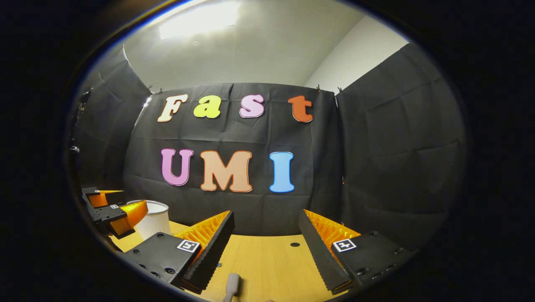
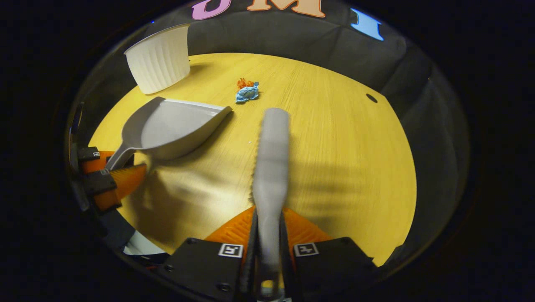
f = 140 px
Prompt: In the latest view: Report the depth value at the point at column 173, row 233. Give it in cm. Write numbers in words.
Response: twelve centimetres

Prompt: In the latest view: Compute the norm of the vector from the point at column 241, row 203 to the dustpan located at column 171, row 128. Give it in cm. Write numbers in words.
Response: seventeen centimetres

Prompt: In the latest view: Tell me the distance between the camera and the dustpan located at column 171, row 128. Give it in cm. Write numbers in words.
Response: eighteen centimetres

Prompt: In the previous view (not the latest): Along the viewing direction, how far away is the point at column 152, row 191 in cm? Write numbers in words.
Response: seventy-nine centimetres

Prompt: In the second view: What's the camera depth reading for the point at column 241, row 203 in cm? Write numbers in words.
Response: fifteen centimetres

